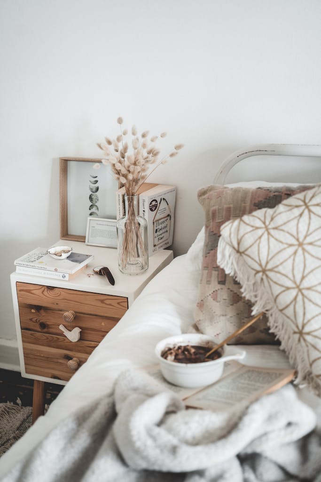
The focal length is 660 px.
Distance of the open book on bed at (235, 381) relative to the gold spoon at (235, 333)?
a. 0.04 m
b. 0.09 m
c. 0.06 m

b. 0.09 m

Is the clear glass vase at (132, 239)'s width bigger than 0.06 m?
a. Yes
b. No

a. Yes

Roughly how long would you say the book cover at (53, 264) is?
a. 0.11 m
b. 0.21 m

b. 0.21 m

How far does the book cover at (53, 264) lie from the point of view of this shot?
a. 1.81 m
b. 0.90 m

a. 1.81 m

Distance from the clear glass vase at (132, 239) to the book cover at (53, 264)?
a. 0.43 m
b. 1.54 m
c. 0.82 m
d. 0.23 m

d. 0.23 m

